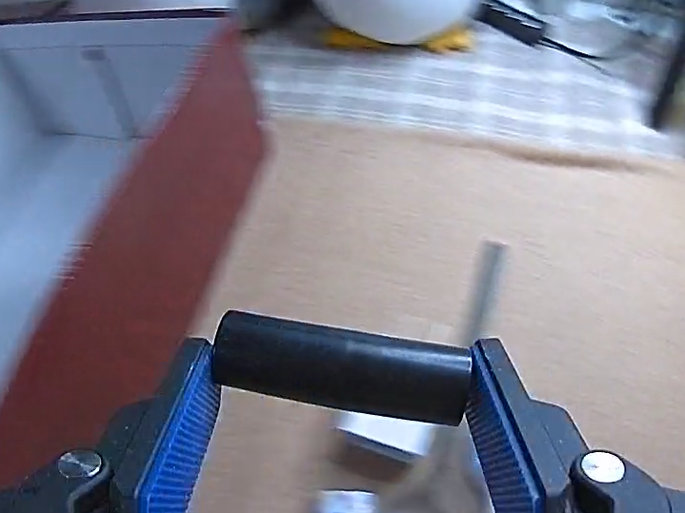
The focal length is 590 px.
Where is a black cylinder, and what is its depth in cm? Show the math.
Location: (349, 370)
Edge pixels: (335, 407), (347, 329)
Size in pixels = sqrt((347 - 335)^2 + (407 - 329)^2) = 79 px
Physical size ≈ 1.6 cm
Distance = focal length * physical size / size in pixels = 590 * 1.6 / 79 = 11.9 cm
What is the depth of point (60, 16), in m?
0.308
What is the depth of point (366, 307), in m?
0.282
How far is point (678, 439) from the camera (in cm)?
21.6
